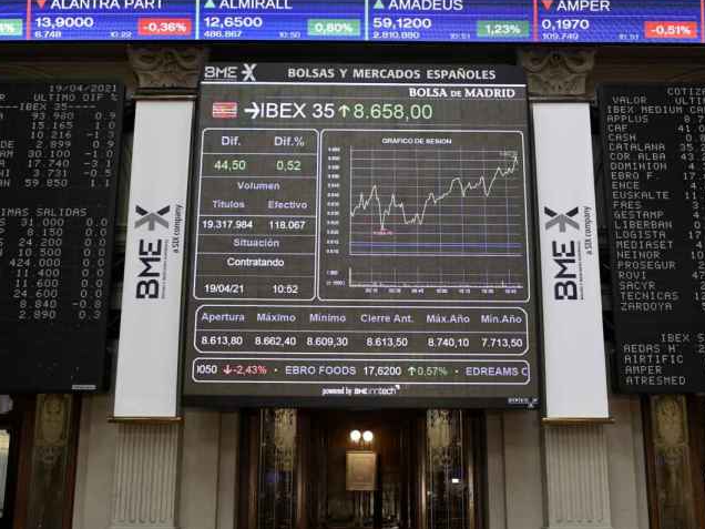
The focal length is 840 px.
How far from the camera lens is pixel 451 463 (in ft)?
30.8

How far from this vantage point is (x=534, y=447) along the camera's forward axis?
9.05 m

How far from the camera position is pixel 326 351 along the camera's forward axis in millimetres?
8210

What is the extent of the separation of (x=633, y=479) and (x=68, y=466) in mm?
6121

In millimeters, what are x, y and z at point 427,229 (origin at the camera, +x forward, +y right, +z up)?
(8563, 763, 361)

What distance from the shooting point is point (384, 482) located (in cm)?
990

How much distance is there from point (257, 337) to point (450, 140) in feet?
9.48

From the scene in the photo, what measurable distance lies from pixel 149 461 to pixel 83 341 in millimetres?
1438

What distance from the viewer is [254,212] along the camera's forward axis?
861cm

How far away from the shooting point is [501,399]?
26.7ft

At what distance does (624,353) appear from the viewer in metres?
8.36

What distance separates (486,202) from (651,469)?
3.46 m

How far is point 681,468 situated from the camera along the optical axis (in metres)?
9.15

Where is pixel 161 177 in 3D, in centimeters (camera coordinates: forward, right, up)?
(902, -204, 92)

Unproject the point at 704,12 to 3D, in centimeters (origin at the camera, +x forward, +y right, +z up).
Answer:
(933, 392, 280)

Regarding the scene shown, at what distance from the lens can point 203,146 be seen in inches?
347

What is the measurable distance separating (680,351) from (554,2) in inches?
159

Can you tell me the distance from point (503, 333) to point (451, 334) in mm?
516
